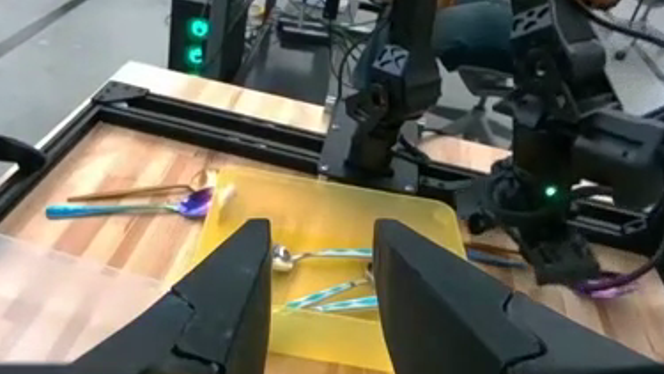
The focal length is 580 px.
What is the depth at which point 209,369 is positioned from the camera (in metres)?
0.056

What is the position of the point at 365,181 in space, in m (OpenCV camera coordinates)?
(0.039, -0.007, 0.710)

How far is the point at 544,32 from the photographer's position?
50.9 cm

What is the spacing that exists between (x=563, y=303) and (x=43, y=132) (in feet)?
6.634

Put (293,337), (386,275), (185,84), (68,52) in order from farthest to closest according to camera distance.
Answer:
(68,52) → (185,84) → (293,337) → (386,275)

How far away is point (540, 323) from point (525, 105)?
51.1 centimetres

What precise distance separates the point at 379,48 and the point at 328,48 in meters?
2.117

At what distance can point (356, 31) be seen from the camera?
2747 millimetres

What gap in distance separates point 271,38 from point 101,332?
238.2 centimetres

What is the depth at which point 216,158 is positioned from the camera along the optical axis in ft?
2.410

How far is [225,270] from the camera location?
8.1cm

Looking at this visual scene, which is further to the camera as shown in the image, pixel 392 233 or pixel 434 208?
pixel 434 208

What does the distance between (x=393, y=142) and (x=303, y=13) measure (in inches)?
84.14

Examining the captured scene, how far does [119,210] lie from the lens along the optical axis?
0.618 metres

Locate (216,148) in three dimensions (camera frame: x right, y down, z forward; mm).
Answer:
(-153, -52, 746)

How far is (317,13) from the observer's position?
9.132 feet

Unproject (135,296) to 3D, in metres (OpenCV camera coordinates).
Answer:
(-0.183, 0.102, 0.524)

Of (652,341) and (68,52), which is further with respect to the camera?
(68,52)

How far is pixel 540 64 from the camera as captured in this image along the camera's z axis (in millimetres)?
517

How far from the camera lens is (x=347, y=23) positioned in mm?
2875

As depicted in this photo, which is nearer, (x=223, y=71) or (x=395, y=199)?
(x=395, y=199)

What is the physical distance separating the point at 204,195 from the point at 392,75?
0.256 m

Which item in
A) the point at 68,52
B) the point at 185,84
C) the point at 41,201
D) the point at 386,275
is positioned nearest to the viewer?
the point at 386,275
